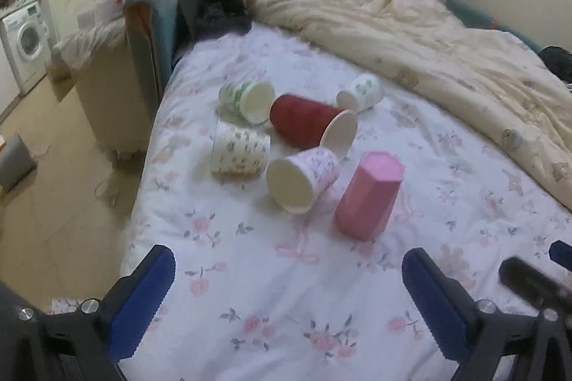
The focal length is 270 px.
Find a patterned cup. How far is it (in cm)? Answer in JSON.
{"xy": [297, 180], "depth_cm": 29.4}
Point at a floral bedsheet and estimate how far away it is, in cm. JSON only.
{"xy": [291, 318], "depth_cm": 23.1}
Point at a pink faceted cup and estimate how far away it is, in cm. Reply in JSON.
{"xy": [367, 204], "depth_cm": 27.4}
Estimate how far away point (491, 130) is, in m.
0.448
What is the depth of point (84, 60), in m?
0.566
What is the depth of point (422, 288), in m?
0.086
